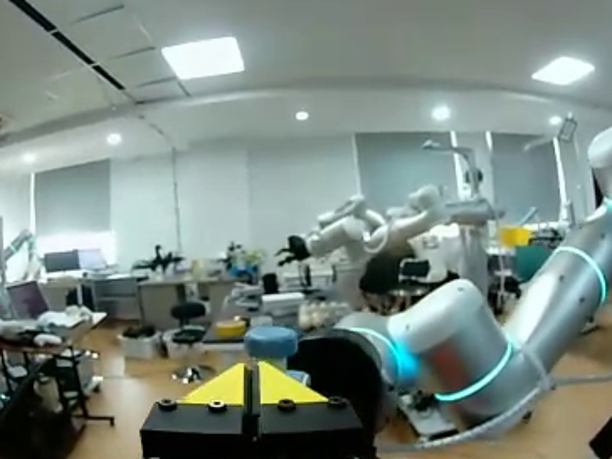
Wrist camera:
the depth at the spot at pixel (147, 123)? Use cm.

360.2 centimetres from the camera.

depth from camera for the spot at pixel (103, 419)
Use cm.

About 179.8 centimetres.

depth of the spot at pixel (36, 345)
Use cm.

I'd say 117.8 centimetres.

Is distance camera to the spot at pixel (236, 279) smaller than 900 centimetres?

Yes.

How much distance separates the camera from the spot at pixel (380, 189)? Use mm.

Its depth is about 5108 millimetres.

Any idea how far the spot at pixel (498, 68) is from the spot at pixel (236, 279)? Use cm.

They're about 357.6 centimetres apart.

